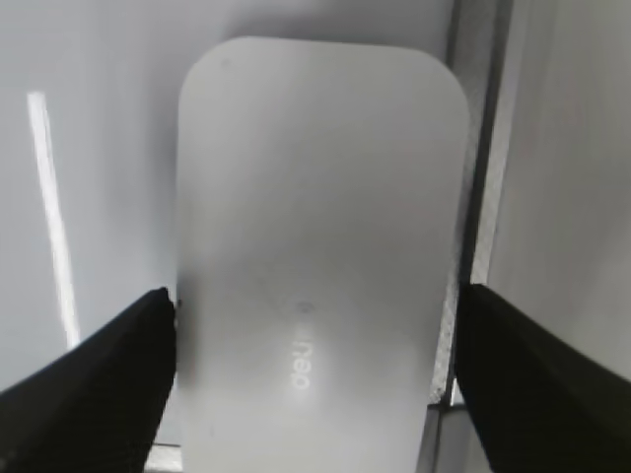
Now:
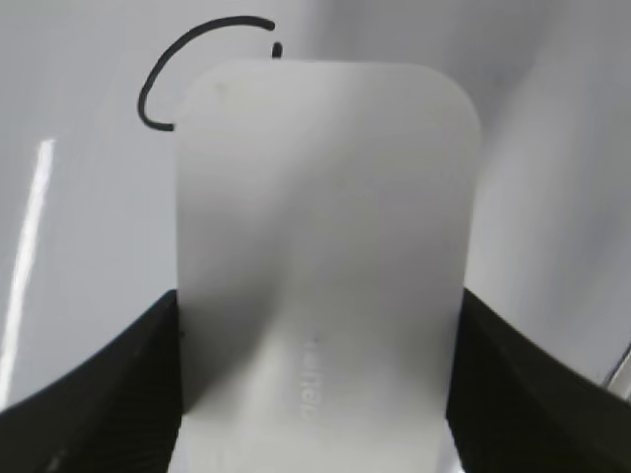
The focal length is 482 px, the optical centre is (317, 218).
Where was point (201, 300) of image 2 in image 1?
moved
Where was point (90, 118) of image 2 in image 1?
out of view
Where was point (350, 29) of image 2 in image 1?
out of view
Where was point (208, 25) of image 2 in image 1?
out of view
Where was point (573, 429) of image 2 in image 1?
on the gripper
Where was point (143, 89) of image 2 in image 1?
out of view
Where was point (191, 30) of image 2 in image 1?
out of view
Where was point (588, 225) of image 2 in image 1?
out of view
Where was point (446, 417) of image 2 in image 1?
on the gripper
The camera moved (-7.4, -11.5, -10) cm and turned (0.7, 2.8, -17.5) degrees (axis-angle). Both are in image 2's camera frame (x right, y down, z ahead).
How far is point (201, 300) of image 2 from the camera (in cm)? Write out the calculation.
Match in image 1: it moved, so can't triangulate
Estimated depth: about 10.4 cm
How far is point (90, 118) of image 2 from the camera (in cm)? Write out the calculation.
Match in image 1: out of view, so can't triangulate
Estimated depth: about 22.9 cm
